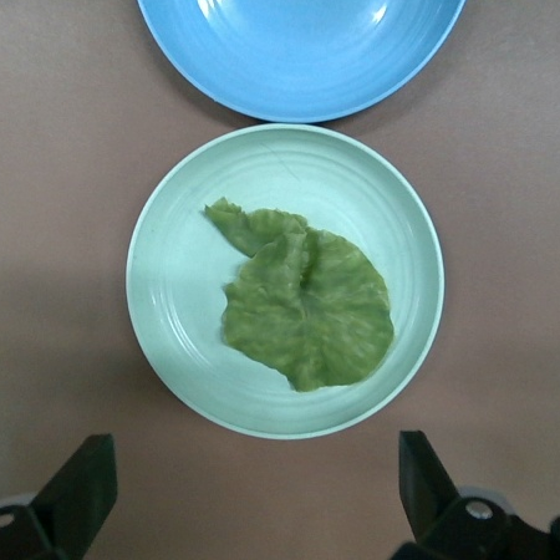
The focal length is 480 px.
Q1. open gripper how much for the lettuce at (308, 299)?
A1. 10 cm

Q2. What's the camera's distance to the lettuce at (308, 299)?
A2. 31 cm

